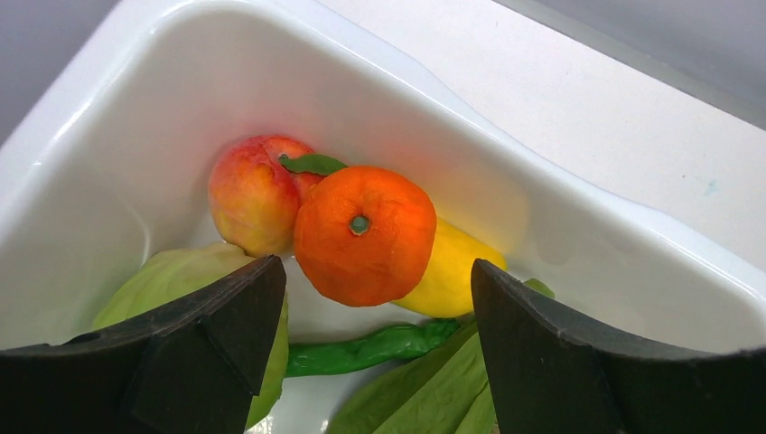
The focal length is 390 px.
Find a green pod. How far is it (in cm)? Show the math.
Pixel: (403, 341)
Edges: (370, 334), (375, 365)
Size in pixels = sqrt((375 - 370)^2 + (365 - 334)^2) = 31 px
Real size ≈ 2.0 cm
Distance = focal length * real size / size in pixels = 390 * 2.0 / 31 = 25.2 cm
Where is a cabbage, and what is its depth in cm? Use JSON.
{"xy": [179, 270], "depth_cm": 18.3}
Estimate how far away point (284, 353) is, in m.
0.19
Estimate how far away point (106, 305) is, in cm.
18.7
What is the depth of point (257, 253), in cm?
21.7
